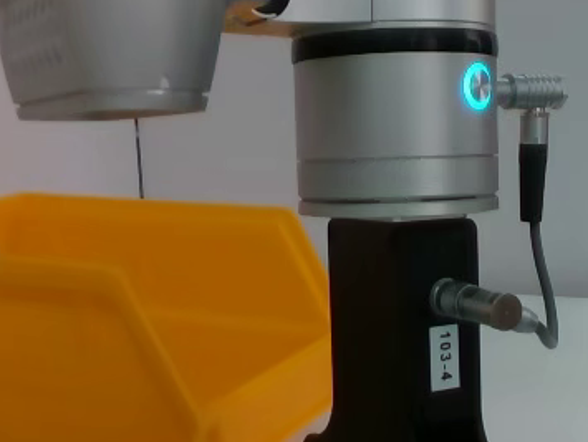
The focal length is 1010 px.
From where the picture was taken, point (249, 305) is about 54 cm away.
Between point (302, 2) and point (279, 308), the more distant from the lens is point (279, 308).
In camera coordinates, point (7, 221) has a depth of 56 cm.
